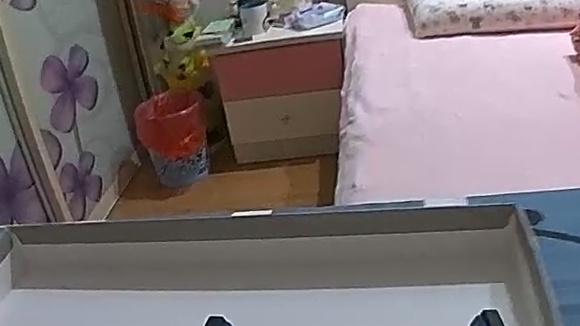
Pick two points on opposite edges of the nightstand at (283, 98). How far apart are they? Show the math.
Actual size ≈ 46.4 cm
Endpoints: (275, 28), (291, 157)
Size in the image = √((291 − 275)² + (157 − 28)²) = 130 px
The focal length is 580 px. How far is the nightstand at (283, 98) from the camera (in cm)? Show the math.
Distance from the camera = focal length × actual size / size in the image = 580 × 46.4 / 130 = 207.0 cm
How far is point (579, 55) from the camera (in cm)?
142.2
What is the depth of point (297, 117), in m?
1.994
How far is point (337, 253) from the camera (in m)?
0.318
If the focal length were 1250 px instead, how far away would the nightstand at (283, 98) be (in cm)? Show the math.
Distance from the camera = focal length × actual size / size in the image = 1250 × 46.4 / 130 = 446.2 cm
